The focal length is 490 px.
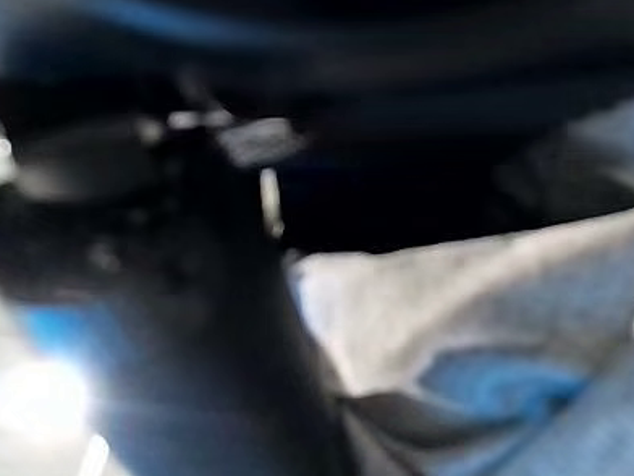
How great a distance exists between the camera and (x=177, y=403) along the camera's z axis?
0.063 meters

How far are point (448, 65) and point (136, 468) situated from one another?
0.066 metres

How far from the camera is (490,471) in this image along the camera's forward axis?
0.259 ft

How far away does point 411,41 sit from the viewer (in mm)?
52

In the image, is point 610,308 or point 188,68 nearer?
point 188,68

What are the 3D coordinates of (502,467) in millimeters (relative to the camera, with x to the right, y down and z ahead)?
(32, 39, 79)

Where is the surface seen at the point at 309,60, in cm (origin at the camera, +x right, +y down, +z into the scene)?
(-0.1, -1.8, 5.4)

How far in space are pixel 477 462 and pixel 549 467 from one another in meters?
0.011

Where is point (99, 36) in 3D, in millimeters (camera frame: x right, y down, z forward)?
(-21, -19, 52)

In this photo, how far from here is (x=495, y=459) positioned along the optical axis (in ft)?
0.258

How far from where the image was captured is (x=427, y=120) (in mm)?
61

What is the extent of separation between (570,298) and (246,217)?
0.056m

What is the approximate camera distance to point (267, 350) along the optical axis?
65mm

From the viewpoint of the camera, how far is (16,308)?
57 millimetres

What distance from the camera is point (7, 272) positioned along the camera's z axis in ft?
0.189

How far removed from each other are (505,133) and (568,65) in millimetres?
11

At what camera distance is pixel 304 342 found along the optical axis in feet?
0.232

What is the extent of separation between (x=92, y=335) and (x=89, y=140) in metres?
0.022

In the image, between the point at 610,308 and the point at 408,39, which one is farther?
the point at 610,308
